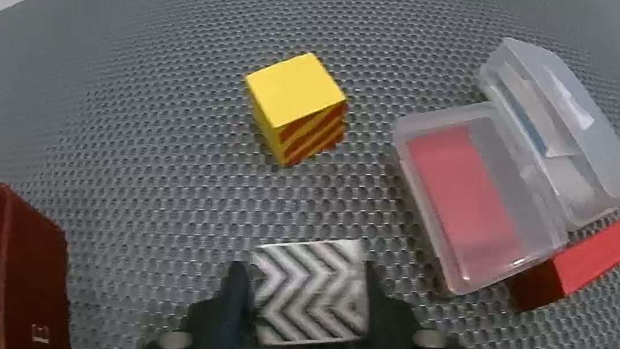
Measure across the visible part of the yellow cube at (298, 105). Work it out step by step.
Real size ≈ 4.0 cm
Endpoints: (281, 61), (318, 153)
Size in the image = sqrt((318 - 281)^2 + (153 - 61)^2) = 99 px
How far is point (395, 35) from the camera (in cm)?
18.7
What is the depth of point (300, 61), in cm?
13.9
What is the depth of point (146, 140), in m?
0.162
